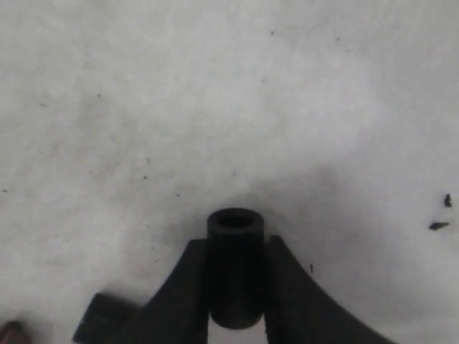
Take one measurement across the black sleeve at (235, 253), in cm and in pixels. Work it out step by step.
Actual size ≈ 3.7 cm
Endpoints: (235, 208), (235, 329)
Size in the image = 329 − 208 = 121 px
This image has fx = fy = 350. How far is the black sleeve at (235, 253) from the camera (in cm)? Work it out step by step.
Distance = focal length × actual size / size in the image = 350 × 3.7 / 121 = 10.7 cm
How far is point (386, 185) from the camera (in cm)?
13.3
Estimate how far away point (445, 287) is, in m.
0.146
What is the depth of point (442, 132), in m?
0.127
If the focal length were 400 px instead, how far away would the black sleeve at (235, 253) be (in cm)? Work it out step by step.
Distance = focal length × actual size / size in the image = 400 × 3.7 / 121 = 12.2 cm
